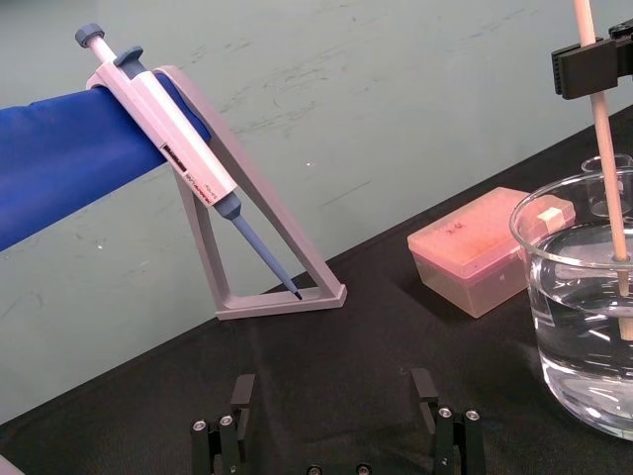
1. How far off is the pink box at pixel <480, 248> from whoever took this picture (centimetres)? Return JSON.
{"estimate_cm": 29.1}
2. From the camera's point of view, is pixel <581, 418> or pixel <324, 221> farther away? Return JSON.
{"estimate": "pixel <324, 221>"}
3. What's the z-distance of pixel <204, 405> from the camera (centimetres)? Return JSON.
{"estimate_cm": 35.1}
4. How far do you reckon pixel <192, 243> is from pixel <581, 418> (centimetres)? Return JSON.
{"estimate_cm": 60.5}
